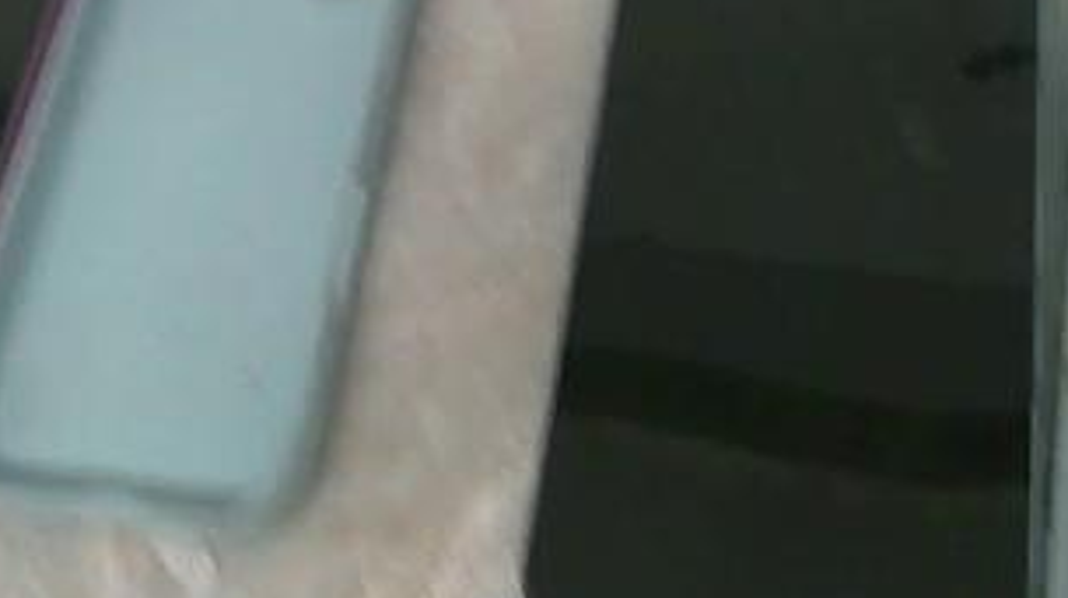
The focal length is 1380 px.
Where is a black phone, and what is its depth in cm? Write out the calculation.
Position in the image: (803, 246)
Opposite edges: (586, 200), (1039, 273)
Size in pixels = √((1039 − 586)² + (273 − 200)²) = 459 px
Real size ≈ 6.9 cm
Distance from the camera = focal length × real size / size in pixels = 1380 × 6.9 / 459 = 20.7 cm
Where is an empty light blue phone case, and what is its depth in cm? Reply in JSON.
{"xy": [190, 176], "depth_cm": 26.6}
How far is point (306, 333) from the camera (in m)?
0.241
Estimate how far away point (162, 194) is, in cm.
26.6
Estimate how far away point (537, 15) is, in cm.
25.8
